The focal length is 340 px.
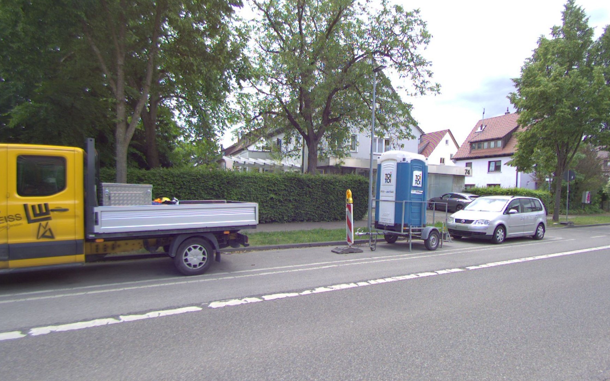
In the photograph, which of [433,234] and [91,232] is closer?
[91,232]

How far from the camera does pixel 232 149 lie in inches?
1946

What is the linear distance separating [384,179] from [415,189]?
0.95 metres

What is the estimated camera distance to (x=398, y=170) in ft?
31.7

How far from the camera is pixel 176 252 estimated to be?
6.05 meters

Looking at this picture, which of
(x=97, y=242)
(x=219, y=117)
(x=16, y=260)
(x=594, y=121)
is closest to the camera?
(x=16, y=260)

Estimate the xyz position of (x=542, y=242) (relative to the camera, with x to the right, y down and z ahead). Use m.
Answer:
(7.95, 1.67, 11.30)

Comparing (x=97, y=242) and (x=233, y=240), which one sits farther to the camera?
(x=233, y=240)

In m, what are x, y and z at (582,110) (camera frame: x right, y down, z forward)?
(14.38, -3.99, 17.60)

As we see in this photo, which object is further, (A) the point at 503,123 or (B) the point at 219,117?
(A) the point at 503,123

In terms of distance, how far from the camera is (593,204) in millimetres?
36384

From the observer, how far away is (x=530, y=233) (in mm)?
12803

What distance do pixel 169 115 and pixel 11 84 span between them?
10221 millimetres

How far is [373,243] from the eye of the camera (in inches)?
403

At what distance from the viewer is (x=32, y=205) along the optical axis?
5145mm

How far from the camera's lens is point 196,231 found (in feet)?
20.8

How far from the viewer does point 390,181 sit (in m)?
9.85

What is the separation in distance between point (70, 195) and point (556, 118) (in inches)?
868

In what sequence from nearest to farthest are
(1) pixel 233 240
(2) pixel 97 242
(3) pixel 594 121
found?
(2) pixel 97 242 → (1) pixel 233 240 → (3) pixel 594 121

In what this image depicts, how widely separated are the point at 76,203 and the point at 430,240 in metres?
8.63

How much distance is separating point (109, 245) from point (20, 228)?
4.29 feet

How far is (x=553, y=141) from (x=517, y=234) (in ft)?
39.0

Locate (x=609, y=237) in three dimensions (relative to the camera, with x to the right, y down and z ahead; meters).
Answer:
(11.60, 1.73, 12.84)
